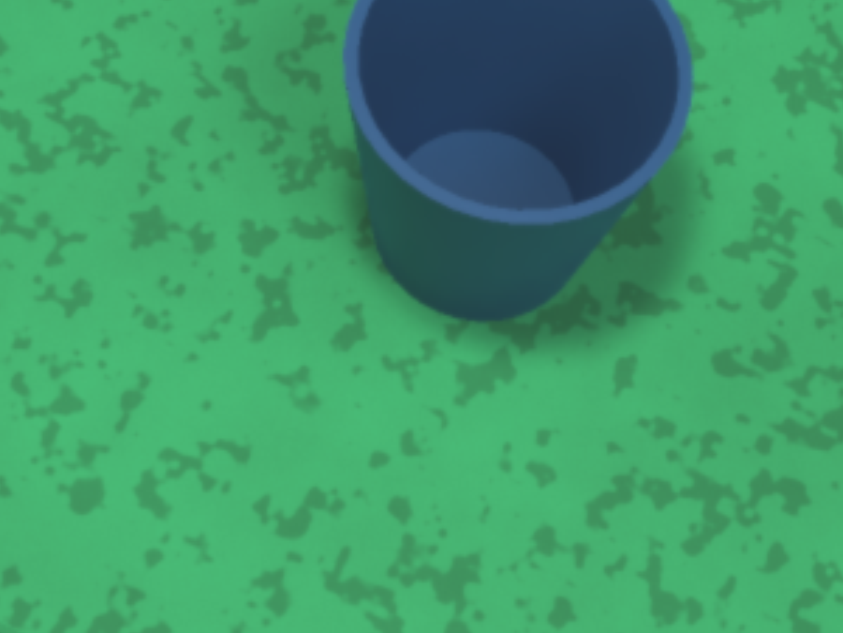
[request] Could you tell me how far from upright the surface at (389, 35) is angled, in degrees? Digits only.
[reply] 9
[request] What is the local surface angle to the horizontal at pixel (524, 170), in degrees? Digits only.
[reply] 0
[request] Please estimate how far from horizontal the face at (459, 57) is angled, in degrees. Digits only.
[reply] 81
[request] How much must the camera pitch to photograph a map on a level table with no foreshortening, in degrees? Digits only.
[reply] 23
